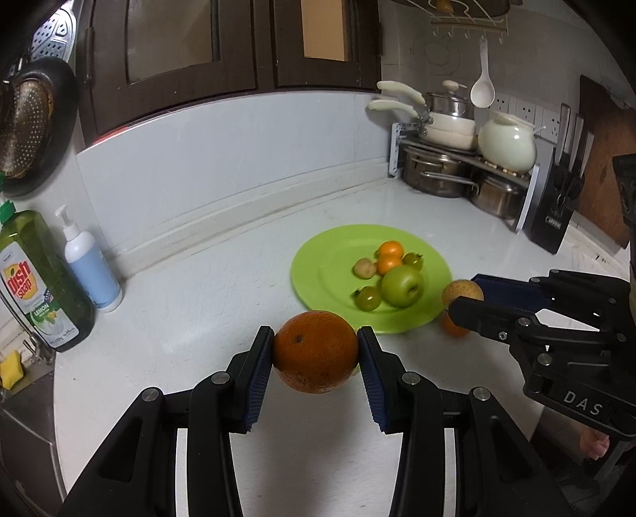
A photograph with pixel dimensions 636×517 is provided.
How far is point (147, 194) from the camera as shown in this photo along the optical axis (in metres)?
0.330

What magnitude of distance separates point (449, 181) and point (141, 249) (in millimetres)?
698

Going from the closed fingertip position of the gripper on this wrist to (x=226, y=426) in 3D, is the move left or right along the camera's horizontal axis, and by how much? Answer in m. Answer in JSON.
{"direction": "left", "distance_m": 0.028}

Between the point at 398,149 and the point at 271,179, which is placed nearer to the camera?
the point at 271,179

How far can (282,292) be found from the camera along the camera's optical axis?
0.319 meters

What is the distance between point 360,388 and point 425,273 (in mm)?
187

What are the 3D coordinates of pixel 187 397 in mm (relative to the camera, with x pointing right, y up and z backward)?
(-46, -45, -70)

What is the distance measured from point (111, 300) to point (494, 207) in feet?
2.683

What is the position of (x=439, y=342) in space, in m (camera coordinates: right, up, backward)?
(0.141, -0.082, -0.244)

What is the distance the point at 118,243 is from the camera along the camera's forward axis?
1.083 ft

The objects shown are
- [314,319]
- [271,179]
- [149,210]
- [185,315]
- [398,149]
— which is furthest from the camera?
[398,149]

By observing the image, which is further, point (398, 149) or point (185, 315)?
point (398, 149)

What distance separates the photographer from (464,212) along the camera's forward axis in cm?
49.7

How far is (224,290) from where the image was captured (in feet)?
1.067

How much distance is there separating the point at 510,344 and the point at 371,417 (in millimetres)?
148

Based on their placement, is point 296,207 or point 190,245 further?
point 296,207

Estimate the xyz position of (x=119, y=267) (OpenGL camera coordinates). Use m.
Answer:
(-0.357, 0.004, -0.338)

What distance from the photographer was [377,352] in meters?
0.094

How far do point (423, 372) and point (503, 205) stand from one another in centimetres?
50.4

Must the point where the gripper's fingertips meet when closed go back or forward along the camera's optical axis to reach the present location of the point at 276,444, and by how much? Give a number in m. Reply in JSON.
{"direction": "forward", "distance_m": 0.041}

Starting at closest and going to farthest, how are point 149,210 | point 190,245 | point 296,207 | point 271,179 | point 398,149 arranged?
point 149,210
point 190,245
point 271,179
point 296,207
point 398,149

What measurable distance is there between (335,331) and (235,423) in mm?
58

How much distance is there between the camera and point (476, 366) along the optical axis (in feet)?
0.699

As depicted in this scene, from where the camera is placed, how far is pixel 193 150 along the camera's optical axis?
1.137 ft

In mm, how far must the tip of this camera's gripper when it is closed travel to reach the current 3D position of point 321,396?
115

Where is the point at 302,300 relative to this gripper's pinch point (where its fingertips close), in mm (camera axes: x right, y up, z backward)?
(-15, 0, -150)

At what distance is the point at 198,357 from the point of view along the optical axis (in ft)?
0.794
